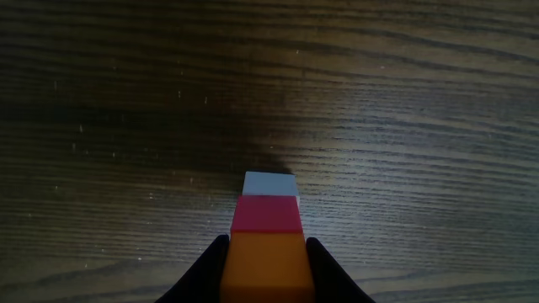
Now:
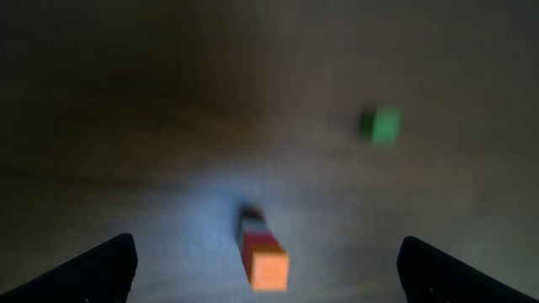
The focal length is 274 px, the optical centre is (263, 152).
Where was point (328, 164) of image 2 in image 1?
[422, 43]
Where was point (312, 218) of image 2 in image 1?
[380, 158]
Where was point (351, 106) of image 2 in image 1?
out of view
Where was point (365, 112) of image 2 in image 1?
out of view
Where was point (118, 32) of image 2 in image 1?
out of view
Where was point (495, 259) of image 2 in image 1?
out of view
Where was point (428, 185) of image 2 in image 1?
out of view
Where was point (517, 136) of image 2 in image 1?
out of view
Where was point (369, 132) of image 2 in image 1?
out of view
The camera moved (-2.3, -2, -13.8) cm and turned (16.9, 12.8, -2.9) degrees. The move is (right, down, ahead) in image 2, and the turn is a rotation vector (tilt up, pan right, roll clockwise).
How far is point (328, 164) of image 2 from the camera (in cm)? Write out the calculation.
Match in image 1: (422, 43)
Lens distortion: small
Without the rotation = (422, 43) rotated by (-16.9, -12.8, 2.9) degrees = (344, 140)
Parallax in y = 140 - 164 = -24 px
Pixels from centre = 140 - 152 = -12 px
Depth = (focal length * move down - pixels from centre * move ahead) / parallax = (274 * (-2) - (-12) * (-13.8)) / (-24) = (-548 - 165.6) / (-24) = -713.6 / (-24) = 29.7 cm
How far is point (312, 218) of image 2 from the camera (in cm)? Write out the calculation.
Match in image 1: (380, 158)
Lens distortion: small
Without the rotation = (380, 158) rotated by (-16.9, -12.8, 2.9) degrees = (314, 243)
Parallax in y = 243 - 218 = 25 px
Pixels from centre = 243 - 152 = 91 px
Depth = (focal length * move down - pixels from centre * move ahead) / parallax = (274 * (-2) - 91 * (-13.8)) / 25 = (-548 - (-1255.8)) / 25 = 707.8 / 25 = 28.3 cm
